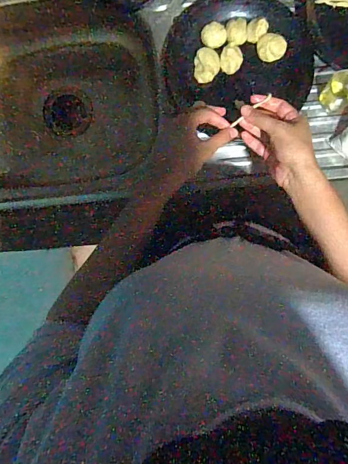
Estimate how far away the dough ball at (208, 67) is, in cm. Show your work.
Edges: (206, 47), (206, 83)
True size ≈ 6.6 cm
Apparent size = 83 − 47 = 36 px
Focal length ≈ 360 px
Depth = focal length × true size ÷ apparent size = 360 × 6.6 ÷ 36 = 66.0 cm
